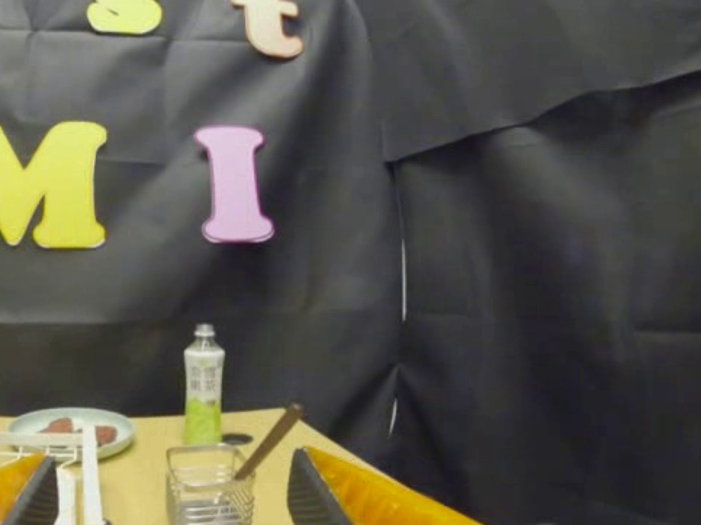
How much distance lies between the spot at pixel [478, 116] and the green-labelled bottle at [203, 385], point to point (meters)? -> 0.850
Does the green-labelled bottle at [203, 385] or the spot at pixel [370, 341] sit farther from the camera? -> spot at pixel [370, 341]
Range to the spot at pixel [2, 74] (meters)? -> 0.743
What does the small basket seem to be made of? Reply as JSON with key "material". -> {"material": "metal wire"}
How far from the spot at pixel [147, 448] is the spot at pixel [7, 137] (meters)? -> 0.776
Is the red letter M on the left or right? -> The letter M is yellow, not red, and it's on the left.
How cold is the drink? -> I can't tell the drink's temperature from a photo.
